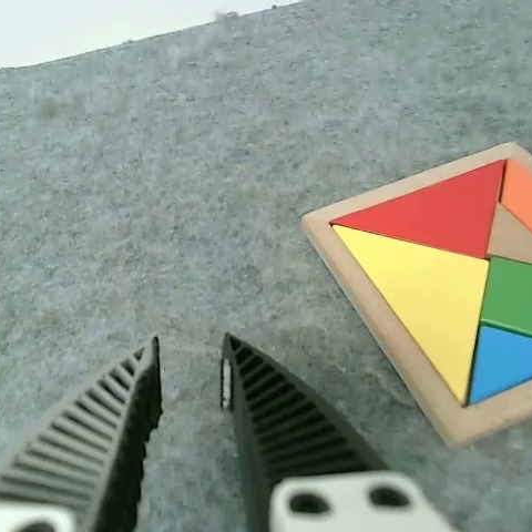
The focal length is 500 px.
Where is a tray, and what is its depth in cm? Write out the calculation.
Position in the image: (385, 333)
Edges: (425, 172), (518, 421)
Span in the image = √((518 − 425)² + (421 − 172)²) = 266 px
Actual span ≈ 11.0 cm
Distance = focal length × actual span ÷ span in the image = 500 × 11.0 ÷ 266 = 20.7 cm
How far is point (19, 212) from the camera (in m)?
0.25
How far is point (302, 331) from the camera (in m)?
0.20
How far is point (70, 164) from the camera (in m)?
0.27
